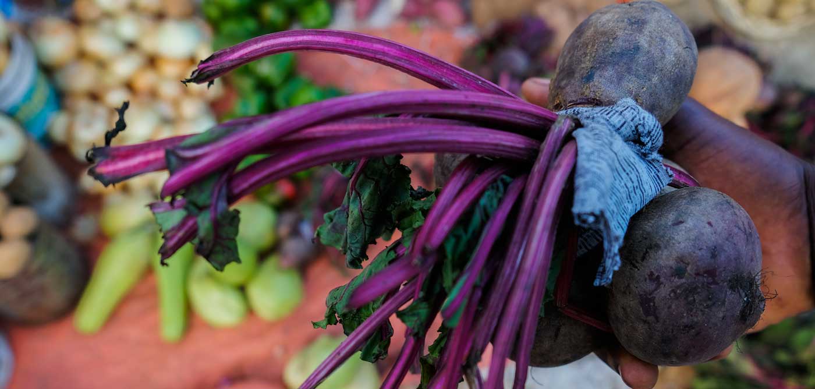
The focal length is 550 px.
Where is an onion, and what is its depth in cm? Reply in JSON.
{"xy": [55, 41], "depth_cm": 63.8}
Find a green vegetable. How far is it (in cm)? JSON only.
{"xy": [114, 276], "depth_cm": 58.3}
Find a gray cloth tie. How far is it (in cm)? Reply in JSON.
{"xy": [613, 173], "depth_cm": 26.0}
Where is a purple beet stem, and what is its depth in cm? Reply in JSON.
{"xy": [350, 110], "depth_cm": 23.8}
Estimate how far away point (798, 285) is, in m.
0.40
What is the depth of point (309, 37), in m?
0.28
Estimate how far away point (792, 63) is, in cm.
72.1
